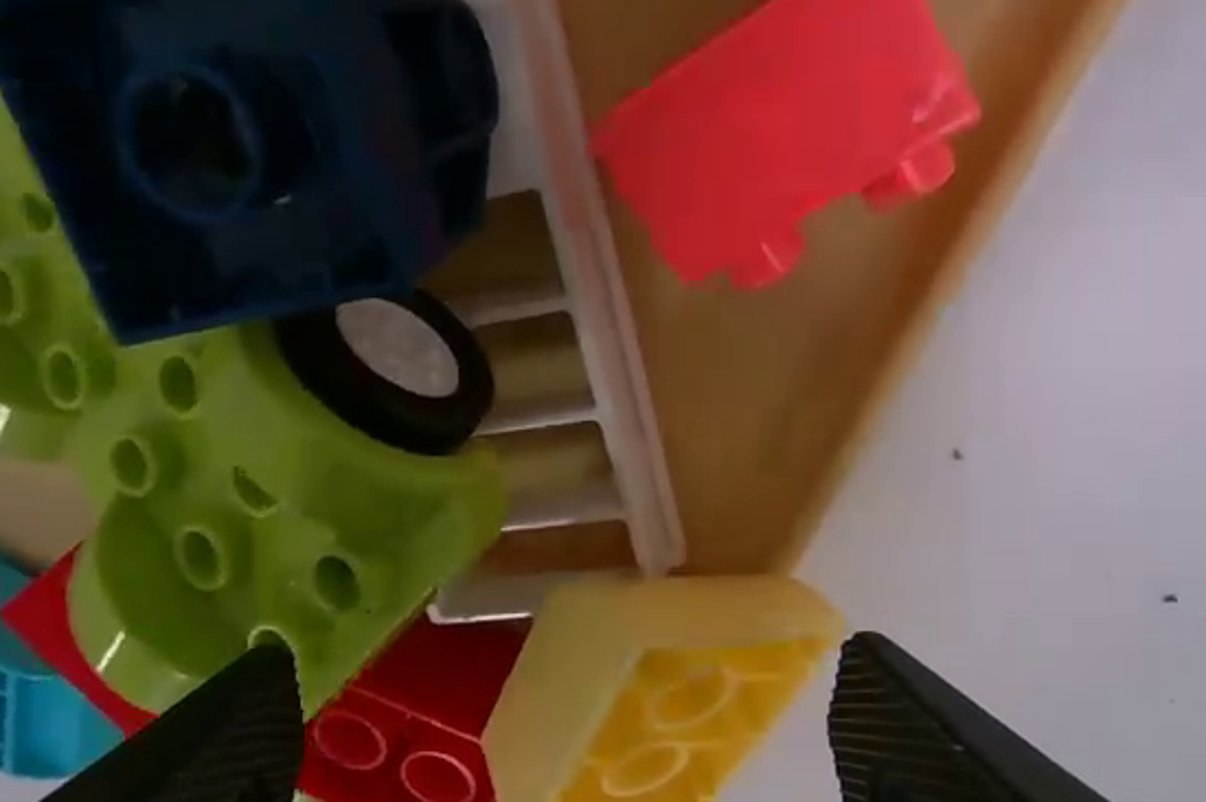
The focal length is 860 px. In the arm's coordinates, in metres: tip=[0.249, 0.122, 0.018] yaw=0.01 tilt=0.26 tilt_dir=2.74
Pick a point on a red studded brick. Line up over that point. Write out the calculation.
Red studded brick: at (439, 778)
Where the gripper would land: (590, 625)
Offset right in the image ≈ -0.028 m
Offset up in the image ≈ -0.047 m
Image right, in the arm's axes = (cos(yaw), sin(yaw)) = (cos(0.01), sin(0.01)) = (1.000, 0.010)
Image up, in the arm's axes = (-sin(yaw), cos(yaw)) = (-0.010, 1.000)
Move = offset right * image right + offset up * image up = -0.028 * (1.000, 0.010) + (-0.047) * (-0.010, 1.000) = (-0.028, -0.047) m
Goal = tip + move = (0.249, 0.122) + (-0.028, -0.047) = (0.221, 0.075) m
Length of the move = sqrt((-0.028)^2 + (-0.047)^2) = 0.055 m
Lined up before the move (within 0.02 m)? 0.055 >= 0.02, so no
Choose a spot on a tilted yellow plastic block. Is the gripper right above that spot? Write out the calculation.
Tilted yellow plastic block: at (656, 722)
Where the gripper would land: (590, 625)
Offset right in the image ≈ 0.009 m
Offset up in the image ≈ -0.013 m
Image right, in the arm's axes = (cos(yaw), sin(yaw)) = (cos(0.01), sin(0.01)) = (1.000, 0.010)
Image up, in the arm's axes = (-sin(yaw), cos(yaw)) = (-0.010, 1.000)
Move = offset right * image right + offset up * image up = 0.009 * (1.000, 0.010) + (-0.013) * (-0.010, 1.000) = (0.009, -0.013) m
Goal = tip + move = (0.249, 0.122) + (0.009, -0.013) = (0.258, 0.109) m
Length of the move = sqrt(0.009^2 + (-0.013)^2) = 0.016 m
Lined up (within 0.02 m)? 0.016 < 0.02, so yes
